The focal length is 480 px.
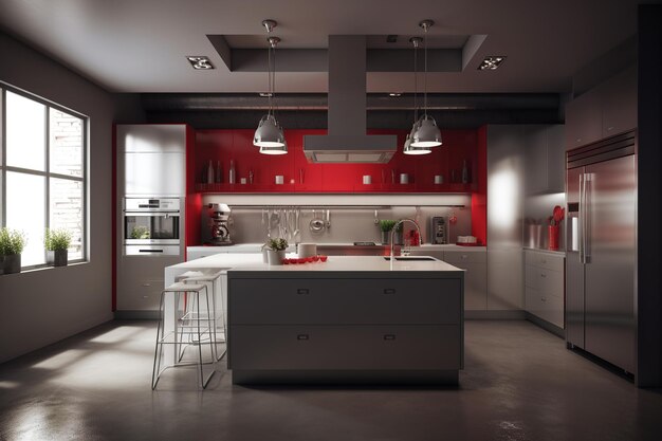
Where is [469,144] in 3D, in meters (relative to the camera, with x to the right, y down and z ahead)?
(1.94, -1.07, 6.76)

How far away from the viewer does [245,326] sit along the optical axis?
11.9 feet

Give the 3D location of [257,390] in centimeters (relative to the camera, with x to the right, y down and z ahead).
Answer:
(-55, 127, 357)

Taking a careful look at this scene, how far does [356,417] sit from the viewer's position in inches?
121

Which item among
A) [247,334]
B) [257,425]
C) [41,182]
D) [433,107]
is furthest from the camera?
[433,107]

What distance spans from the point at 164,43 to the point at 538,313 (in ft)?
16.7

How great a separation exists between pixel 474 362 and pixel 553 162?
2997mm

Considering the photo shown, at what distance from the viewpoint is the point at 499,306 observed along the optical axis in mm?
6266

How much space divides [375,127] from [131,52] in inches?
135

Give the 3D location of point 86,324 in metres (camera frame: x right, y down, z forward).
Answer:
(-2.83, 1.20, 5.54)

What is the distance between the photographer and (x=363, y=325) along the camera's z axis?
12.0 feet

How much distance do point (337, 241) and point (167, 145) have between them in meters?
2.69

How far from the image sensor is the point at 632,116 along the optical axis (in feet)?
12.3

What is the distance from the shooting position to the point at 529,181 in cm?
620

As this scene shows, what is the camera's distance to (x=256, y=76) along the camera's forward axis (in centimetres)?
525

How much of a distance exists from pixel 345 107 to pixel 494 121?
3299mm

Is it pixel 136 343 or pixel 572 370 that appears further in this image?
pixel 136 343

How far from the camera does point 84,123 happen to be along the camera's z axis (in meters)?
5.66

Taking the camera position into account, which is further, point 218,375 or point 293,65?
point 293,65

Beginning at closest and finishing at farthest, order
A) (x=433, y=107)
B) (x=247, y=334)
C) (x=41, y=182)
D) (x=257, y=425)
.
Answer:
(x=257, y=425), (x=247, y=334), (x=41, y=182), (x=433, y=107)

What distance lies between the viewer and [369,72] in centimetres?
514

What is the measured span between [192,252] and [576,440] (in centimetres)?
478

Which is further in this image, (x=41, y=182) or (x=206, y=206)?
(x=206, y=206)
